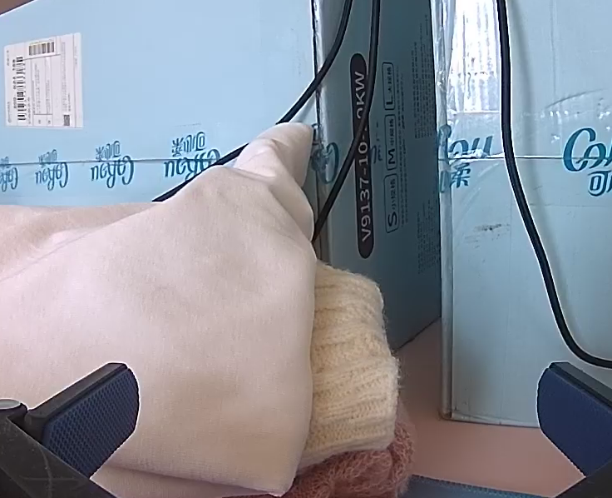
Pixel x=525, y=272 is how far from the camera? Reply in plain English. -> Roughly 27.8 centimeters.
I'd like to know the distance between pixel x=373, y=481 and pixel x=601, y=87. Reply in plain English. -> 19.1 centimeters
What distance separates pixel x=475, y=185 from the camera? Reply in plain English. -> 27.9 centimeters, roughly.
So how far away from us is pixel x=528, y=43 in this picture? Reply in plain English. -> It's about 25.6 centimeters away.
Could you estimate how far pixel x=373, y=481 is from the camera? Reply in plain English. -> Maybe 21.2 centimeters.
